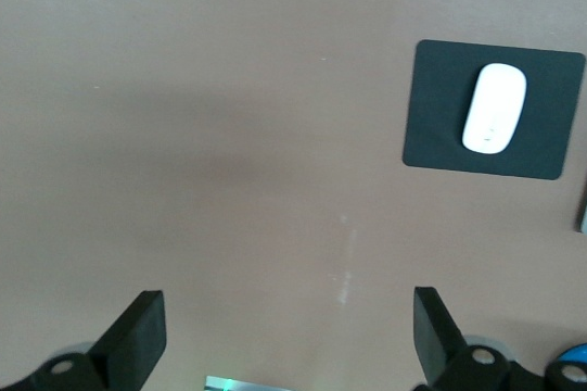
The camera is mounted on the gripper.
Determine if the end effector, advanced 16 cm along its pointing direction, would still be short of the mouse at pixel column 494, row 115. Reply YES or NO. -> YES
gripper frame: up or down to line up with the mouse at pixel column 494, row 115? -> It's up in the gripper's frame.
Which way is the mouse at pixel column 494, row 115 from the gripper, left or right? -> Right, judging by the image.
